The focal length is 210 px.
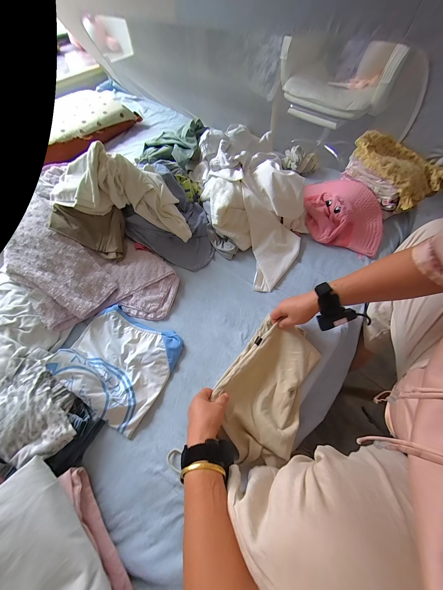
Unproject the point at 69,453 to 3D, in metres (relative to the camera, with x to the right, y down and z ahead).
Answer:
(-0.293, 0.306, 0.400)

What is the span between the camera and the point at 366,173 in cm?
61.9

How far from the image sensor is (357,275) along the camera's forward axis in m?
0.368

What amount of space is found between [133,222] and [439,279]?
68.0 centimetres

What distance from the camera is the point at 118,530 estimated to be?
0.366 m

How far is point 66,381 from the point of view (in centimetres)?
43.6

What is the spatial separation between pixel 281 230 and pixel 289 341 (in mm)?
349

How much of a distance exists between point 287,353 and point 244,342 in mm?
105

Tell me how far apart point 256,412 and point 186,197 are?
0.630 m

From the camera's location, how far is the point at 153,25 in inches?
30.64

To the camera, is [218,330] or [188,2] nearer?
[218,330]

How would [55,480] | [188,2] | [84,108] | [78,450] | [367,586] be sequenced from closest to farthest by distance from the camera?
[367,586] → [55,480] → [78,450] → [188,2] → [84,108]

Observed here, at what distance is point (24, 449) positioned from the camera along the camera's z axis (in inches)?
14.79

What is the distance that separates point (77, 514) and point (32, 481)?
89 millimetres

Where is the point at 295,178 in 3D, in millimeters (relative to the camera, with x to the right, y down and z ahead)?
(198, -311, 554)

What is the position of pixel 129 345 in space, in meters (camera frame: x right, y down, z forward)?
(-0.229, 0.126, 0.513)

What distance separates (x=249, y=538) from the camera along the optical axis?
18.7 cm

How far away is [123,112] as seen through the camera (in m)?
0.915

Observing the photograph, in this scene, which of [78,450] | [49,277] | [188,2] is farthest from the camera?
[188,2]

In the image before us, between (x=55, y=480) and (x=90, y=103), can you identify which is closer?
(x=55, y=480)

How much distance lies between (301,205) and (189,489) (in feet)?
2.245

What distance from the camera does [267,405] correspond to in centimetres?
44.4
